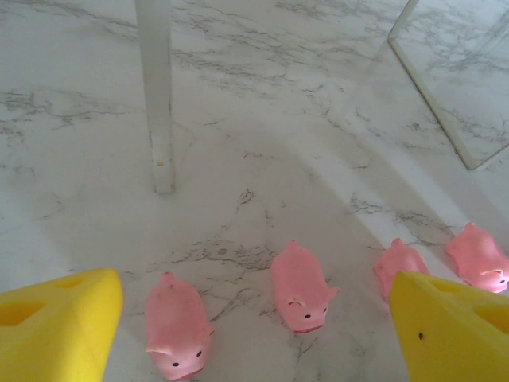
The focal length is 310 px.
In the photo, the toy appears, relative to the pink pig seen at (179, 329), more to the right.
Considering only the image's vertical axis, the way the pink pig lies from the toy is down.
